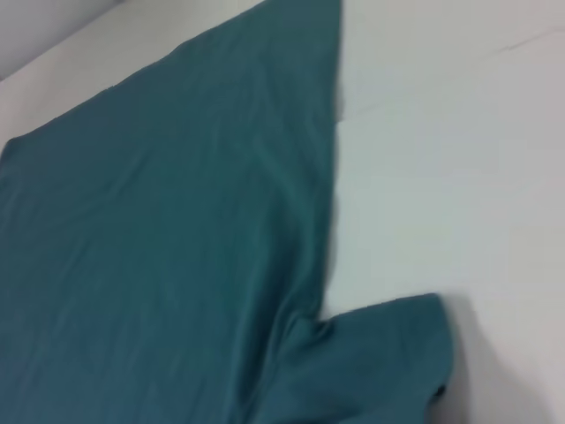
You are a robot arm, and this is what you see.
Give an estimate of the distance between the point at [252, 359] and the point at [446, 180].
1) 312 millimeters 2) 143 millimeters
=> 2
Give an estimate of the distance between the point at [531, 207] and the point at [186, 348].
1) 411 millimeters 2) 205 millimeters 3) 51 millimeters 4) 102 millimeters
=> 2
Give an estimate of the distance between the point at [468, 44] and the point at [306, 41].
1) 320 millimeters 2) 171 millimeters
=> 2
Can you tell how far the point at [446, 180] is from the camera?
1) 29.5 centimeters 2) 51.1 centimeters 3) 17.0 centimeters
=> 1
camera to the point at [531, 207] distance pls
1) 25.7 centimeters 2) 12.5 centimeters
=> 1
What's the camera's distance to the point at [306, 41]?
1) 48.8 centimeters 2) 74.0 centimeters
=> 1
